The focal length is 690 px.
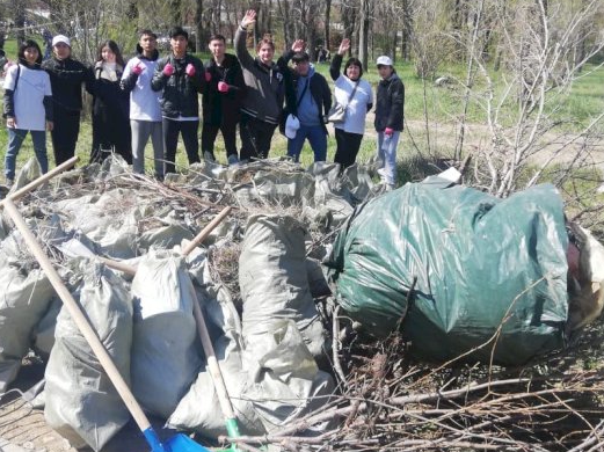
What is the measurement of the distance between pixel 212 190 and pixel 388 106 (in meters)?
3.08

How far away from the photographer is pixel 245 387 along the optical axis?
3112 millimetres

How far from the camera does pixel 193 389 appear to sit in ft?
10.7

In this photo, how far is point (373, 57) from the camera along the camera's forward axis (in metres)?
31.1

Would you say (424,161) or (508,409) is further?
(424,161)

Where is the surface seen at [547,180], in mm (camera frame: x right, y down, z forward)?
(1744, -325, 4811)

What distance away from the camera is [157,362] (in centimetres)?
335

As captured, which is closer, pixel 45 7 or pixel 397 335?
pixel 397 335

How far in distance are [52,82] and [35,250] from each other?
353 cm

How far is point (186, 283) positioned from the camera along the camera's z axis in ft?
11.6

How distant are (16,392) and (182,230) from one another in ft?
4.37

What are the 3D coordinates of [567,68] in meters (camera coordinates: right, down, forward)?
(1.87, -1.10, 4.75)

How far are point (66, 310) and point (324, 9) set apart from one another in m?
25.8

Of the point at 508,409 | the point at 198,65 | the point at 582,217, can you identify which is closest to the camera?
the point at 508,409

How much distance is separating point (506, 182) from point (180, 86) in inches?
138

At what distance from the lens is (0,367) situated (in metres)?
3.54

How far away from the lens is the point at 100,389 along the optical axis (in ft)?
10.4

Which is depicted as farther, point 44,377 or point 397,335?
point 44,377

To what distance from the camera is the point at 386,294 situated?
9.48 ft

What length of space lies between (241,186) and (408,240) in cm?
233

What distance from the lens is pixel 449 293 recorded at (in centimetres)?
274

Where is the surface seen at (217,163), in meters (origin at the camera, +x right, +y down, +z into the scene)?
(-0.69, -0.51, 5.60)

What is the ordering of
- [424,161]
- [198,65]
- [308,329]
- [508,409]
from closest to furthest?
[508,409]
[308,329]
[198,65]
[424,161]
